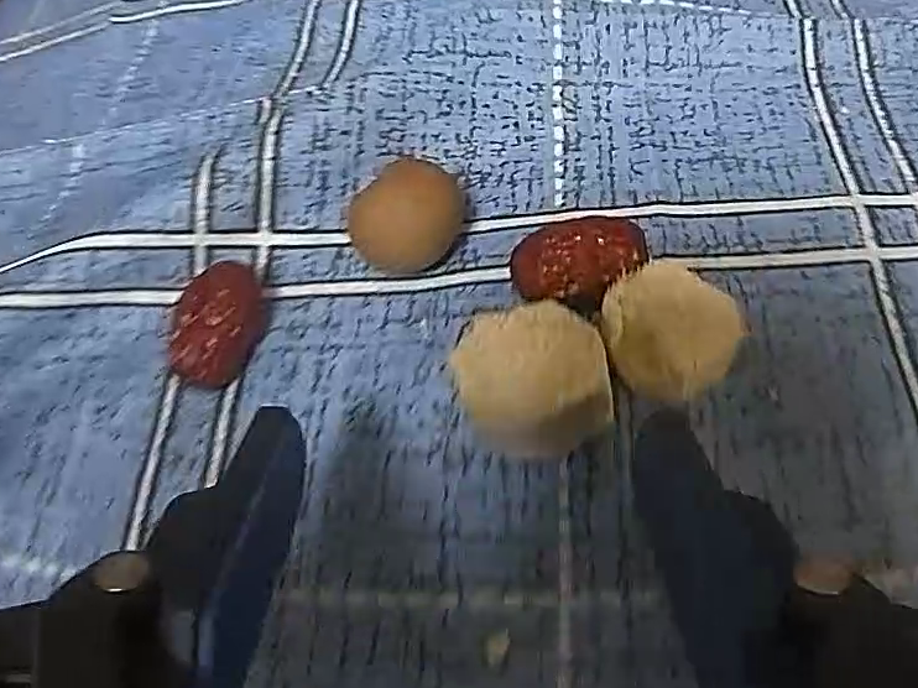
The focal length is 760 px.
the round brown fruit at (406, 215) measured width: 2.8 cm
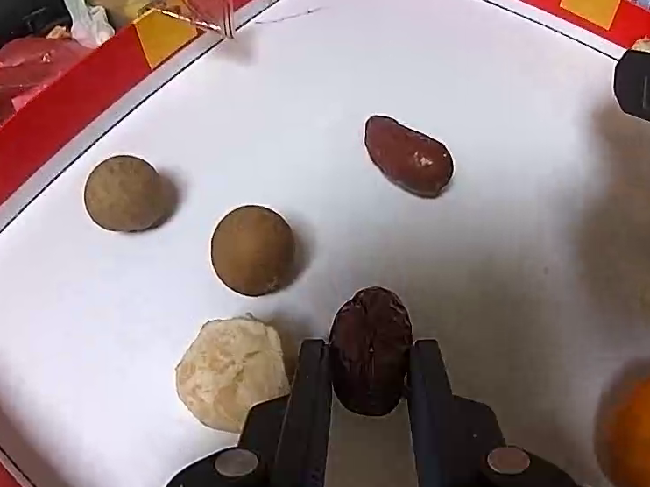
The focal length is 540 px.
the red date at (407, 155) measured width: 1.7 cm
